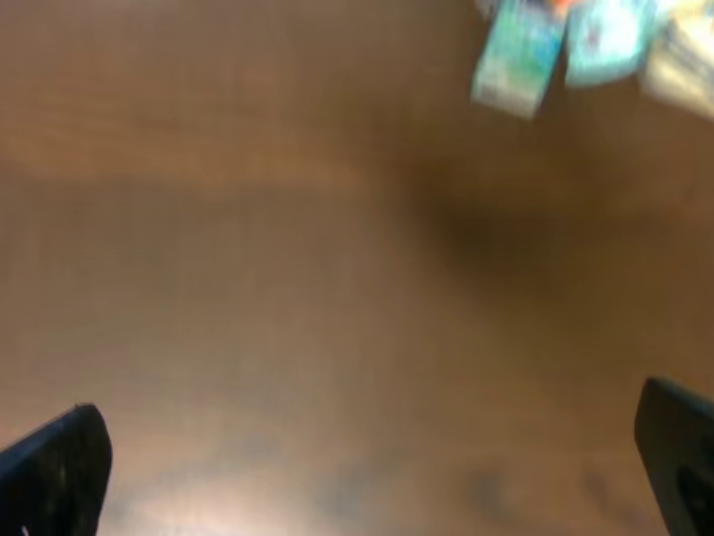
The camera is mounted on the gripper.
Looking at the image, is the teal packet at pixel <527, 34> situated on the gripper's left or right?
Right

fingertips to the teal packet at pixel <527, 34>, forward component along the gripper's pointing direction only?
About 353 millimeters

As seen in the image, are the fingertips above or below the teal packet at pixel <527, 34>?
Below

